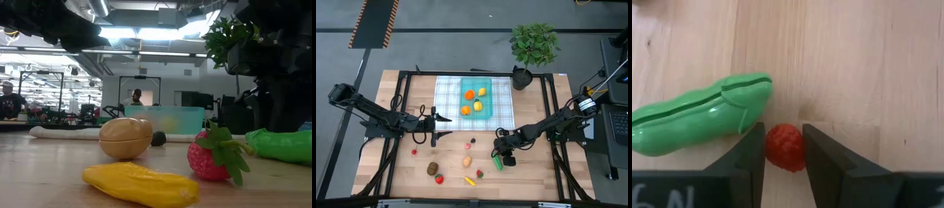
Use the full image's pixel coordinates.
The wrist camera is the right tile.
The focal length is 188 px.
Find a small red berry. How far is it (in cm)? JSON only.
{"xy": [785, 147], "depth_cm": 9.9}
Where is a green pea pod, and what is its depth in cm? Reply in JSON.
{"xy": [685, 121], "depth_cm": 9.9}
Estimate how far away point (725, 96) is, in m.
0.096
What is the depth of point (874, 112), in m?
0.111
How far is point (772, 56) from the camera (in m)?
0.126
